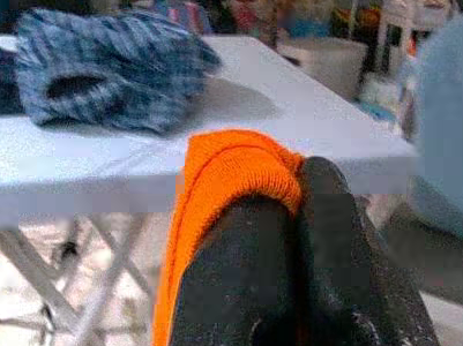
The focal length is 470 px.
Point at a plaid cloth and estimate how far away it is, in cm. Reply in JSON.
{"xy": [128, 70], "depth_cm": 52.4}
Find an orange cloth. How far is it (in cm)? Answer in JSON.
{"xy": [233, 164], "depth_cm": 7.8}
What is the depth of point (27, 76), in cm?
51.6
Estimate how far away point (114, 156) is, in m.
0.447
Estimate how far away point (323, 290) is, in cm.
6.1
